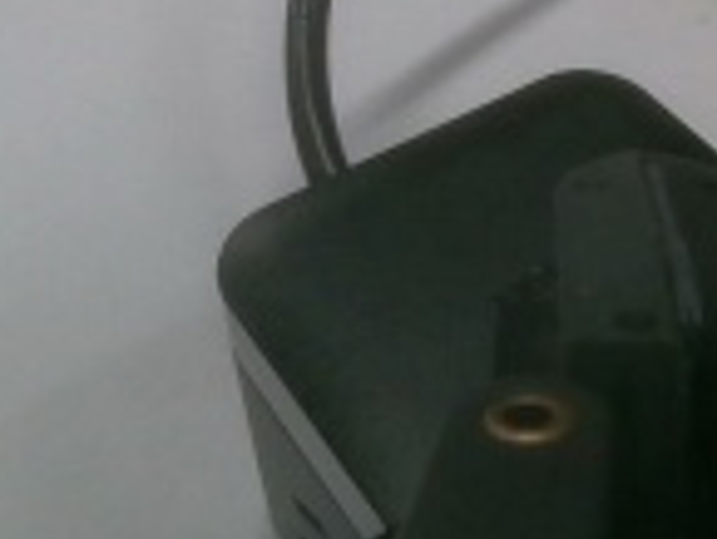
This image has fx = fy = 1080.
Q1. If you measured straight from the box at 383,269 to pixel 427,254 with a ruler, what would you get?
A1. 5 mm

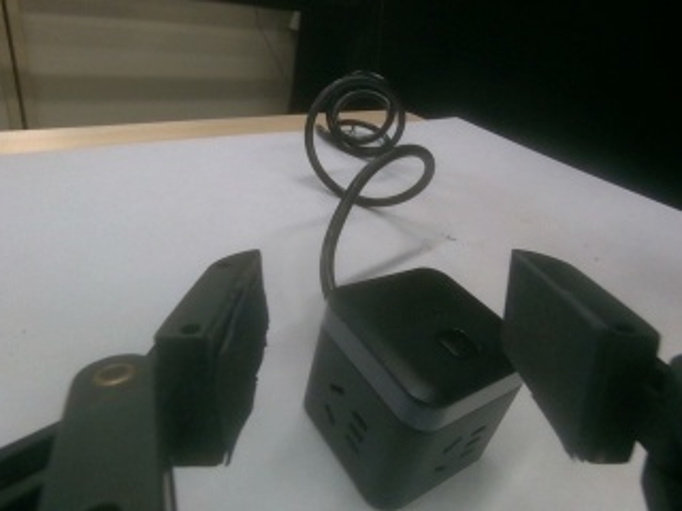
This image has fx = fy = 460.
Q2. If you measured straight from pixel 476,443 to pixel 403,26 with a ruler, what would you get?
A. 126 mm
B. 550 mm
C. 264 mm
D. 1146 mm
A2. D

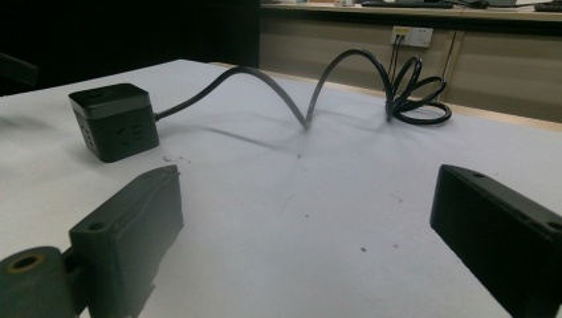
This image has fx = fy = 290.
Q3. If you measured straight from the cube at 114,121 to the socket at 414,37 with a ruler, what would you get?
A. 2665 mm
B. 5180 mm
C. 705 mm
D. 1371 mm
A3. D

